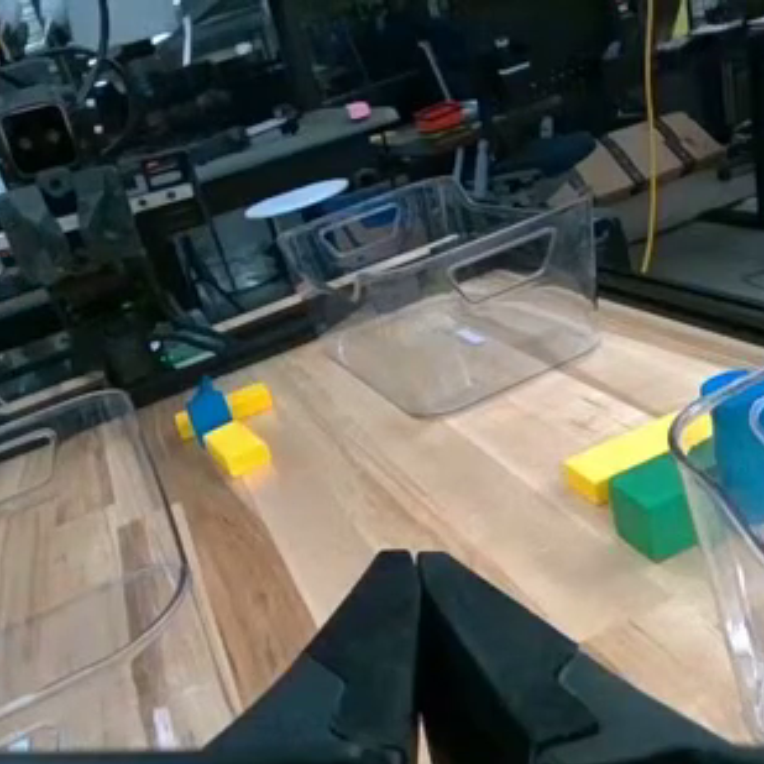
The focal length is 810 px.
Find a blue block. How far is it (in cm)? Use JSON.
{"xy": [208, 406], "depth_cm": 59.6}
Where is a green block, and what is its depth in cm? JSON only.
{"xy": [653, 517], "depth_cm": 34.4}
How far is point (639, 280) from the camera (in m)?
0.620
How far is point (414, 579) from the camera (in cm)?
9.5
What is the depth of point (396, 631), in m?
0.080
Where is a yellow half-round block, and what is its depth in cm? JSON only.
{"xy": [582, 468], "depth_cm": 41.0}
